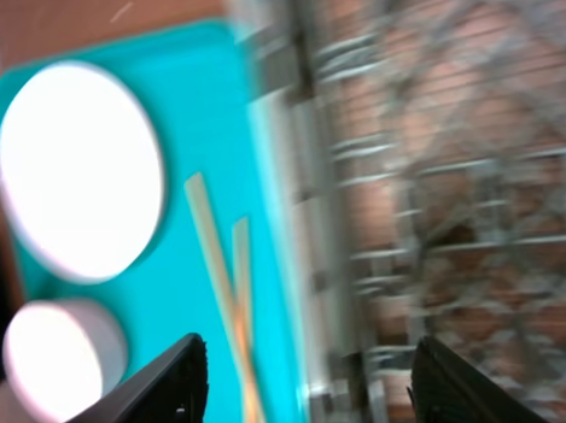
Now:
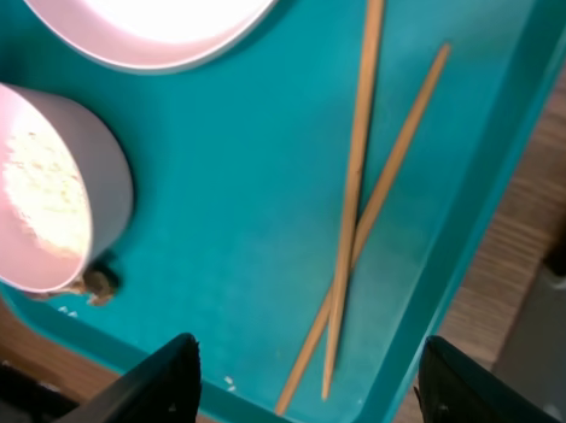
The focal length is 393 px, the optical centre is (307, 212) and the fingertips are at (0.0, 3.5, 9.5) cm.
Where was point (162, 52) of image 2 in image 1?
[118, 263]
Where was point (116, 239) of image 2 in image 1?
[121, 375]
